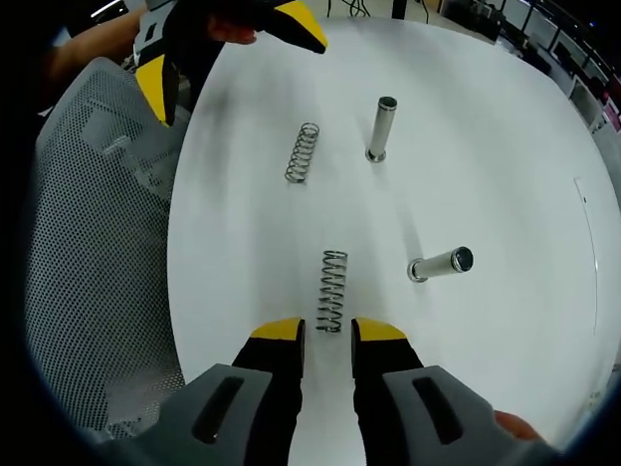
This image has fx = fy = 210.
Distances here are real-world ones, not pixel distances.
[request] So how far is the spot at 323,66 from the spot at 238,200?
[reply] 0.201 m.
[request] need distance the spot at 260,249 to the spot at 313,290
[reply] 0.047 m.
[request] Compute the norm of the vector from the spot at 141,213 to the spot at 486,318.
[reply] 0.339 m.
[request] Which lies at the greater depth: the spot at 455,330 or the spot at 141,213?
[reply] The spot at 141,213.
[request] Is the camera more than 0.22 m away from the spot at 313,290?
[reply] No.
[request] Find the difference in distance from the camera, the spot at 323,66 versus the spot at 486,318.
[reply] 0.093 m.
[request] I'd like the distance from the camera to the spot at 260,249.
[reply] 0.146 m.
